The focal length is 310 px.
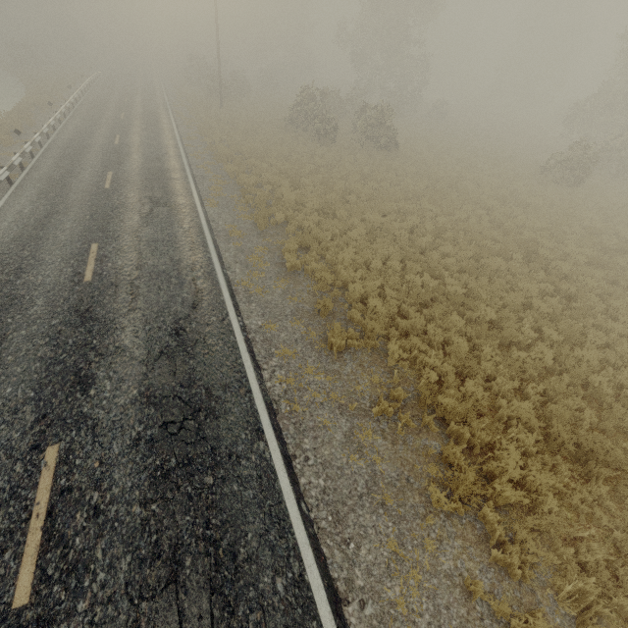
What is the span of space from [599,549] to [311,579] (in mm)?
4819

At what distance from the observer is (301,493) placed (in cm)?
551

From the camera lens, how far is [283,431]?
636 cm

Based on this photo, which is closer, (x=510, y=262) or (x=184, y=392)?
(x=184, y=392)

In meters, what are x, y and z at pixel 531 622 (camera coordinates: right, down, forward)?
(2.94, 4.17, 4.24)

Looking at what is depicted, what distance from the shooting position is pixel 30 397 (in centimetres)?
616

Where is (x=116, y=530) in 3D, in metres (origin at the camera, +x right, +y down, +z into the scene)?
(-2.96, 3.24, 4.70)

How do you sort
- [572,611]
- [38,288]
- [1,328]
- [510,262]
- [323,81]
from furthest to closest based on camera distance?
[323,81] > [510,262] > [38,288] > [1,328] > [572,611]

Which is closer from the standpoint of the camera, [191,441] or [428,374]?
[191,441]

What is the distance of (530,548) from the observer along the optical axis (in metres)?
4.87

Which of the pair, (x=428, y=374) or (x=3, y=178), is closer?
(x=428, y=374)

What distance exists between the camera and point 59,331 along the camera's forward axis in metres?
7.51

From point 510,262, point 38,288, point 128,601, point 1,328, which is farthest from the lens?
point 510,262

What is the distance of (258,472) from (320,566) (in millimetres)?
1697

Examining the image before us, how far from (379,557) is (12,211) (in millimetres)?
16197

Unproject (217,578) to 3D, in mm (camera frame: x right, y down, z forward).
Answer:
(-1360, 3721, 4418)

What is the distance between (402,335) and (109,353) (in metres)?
7.49

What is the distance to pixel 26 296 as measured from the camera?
27.3 feet

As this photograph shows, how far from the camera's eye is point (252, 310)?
9.10m

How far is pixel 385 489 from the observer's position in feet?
18.8

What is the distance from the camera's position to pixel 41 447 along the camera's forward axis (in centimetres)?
547
